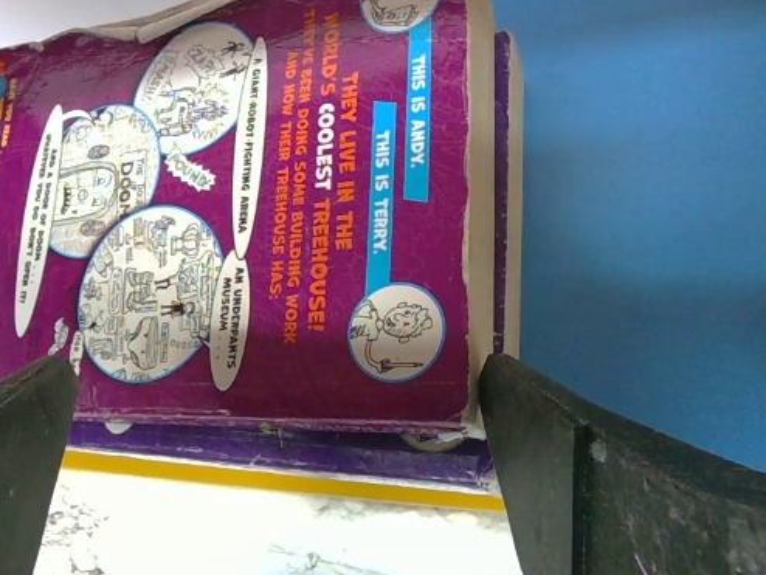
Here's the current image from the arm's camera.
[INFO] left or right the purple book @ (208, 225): Left.
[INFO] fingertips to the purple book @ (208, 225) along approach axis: 5 centimeters.
